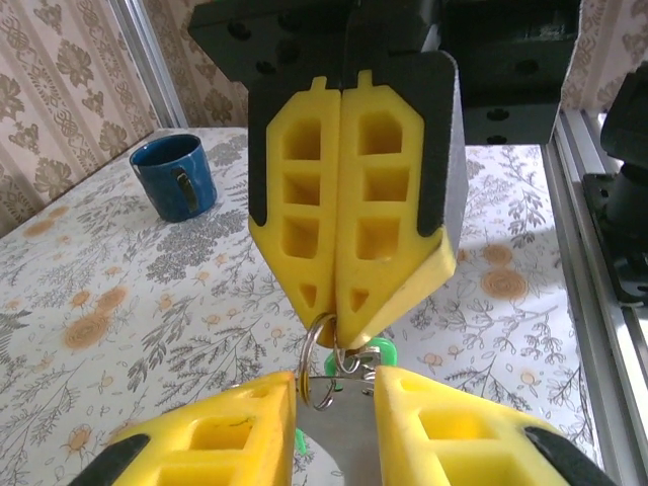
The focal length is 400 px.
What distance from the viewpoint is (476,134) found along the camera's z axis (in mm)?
135

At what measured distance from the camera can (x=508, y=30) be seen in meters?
0.103

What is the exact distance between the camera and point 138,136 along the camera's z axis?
78.5 centimetres

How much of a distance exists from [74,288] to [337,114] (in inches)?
17.97

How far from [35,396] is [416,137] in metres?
0.394

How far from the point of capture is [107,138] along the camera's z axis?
720mm

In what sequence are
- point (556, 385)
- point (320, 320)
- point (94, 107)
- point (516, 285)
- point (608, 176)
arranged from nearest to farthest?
point (320, 320)
point (556, 385)
point (516, 285)
point (608, 176)
point (94, 107)

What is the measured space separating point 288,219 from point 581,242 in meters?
0.387

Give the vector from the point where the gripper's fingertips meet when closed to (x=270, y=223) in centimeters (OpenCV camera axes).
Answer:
(-1.7, -4.0, 1.0)

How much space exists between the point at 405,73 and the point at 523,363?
27.5 centimetres

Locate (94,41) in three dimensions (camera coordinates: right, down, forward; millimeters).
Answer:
(-404, -352, 677)

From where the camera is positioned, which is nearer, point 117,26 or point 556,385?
point 556,385

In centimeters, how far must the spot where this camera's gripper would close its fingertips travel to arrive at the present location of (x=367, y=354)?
1.5

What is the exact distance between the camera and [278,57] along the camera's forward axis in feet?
0.379

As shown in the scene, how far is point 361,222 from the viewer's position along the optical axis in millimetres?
95

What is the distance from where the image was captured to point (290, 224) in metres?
0.104

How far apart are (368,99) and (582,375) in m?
0.286

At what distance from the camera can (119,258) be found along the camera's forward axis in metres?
0.472

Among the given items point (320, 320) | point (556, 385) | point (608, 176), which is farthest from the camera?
point (608, 176)

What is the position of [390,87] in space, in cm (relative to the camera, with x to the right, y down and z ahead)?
(1.4, -3.6, 9.1)

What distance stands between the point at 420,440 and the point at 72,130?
772 millimetres

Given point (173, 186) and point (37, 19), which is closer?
point (173, 186)

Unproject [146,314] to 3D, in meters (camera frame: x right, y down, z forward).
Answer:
(-0.180, 0.070, 0.391)

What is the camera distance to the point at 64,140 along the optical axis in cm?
64.2

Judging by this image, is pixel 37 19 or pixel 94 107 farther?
pixel 94 107

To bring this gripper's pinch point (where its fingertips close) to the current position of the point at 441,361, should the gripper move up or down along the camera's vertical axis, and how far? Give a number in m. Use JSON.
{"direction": "down", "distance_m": 0.057}

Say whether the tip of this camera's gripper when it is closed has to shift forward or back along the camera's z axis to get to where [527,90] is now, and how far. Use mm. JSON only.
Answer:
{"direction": "forward", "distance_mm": 23}
